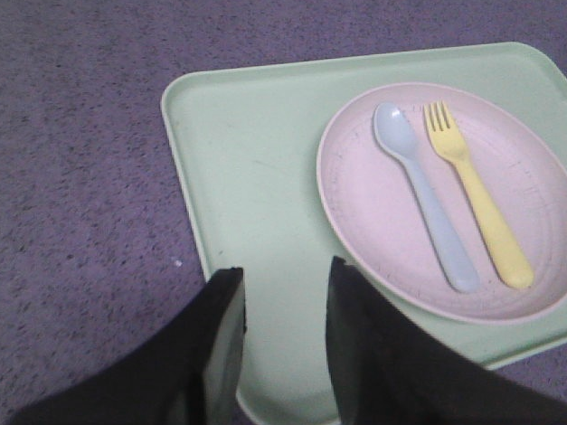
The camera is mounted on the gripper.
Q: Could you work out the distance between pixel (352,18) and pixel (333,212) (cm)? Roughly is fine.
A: Roughly 24cm.
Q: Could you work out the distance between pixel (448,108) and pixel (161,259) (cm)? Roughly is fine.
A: Roughly 26cm.
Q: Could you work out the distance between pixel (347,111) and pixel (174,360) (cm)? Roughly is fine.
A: Roughly 29cm.
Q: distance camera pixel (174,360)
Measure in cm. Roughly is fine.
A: Roughly 7cm.
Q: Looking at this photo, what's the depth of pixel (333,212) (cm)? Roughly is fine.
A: Roughly 29cm.
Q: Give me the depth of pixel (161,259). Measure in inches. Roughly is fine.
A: Roughly 11in.
